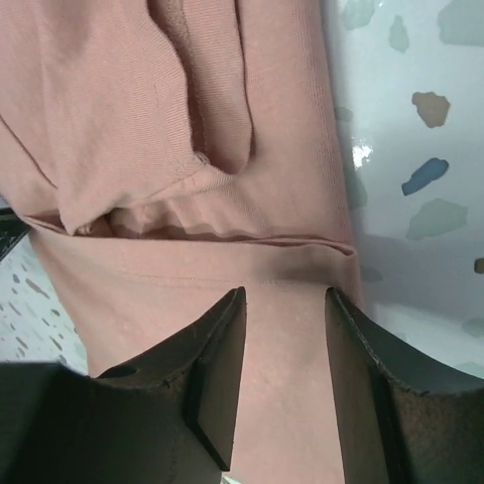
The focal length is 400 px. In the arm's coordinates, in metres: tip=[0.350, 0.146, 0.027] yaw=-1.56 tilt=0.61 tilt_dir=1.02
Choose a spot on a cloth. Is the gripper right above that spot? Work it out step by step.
Cloth: at (157, 133)
Going straight down, the gripper lands at: (298, 281)
Offset right in the picture ~ -0.054 m
Offset up in the picture ~ 0.053 m
Picture right, in the arm's axes = (cos(yaw), sin(yaw)) = (cos(-1.56), sin(-1.56)) = (0.011, -1.000)
Picture up, in the arm's axes = (-sin(yaw), cos(yaw)) = (1.000, 0.011)
Move = offset right * picture right + offset up * picture up = -0.054 * (0.011, -1.000) + 0.053 * (1.000, 0.011) = (0.052, 0.055) m
Goal = tip + move = (0.350, 0.146) + (0.052, 0.055) = (0.402, 0.201) m
Length of the move = sqrt(0.052**2 + 0.055**2) = 0.076 m
Lined up (within 0.02 m)? 0.076 >= 0.02, so no
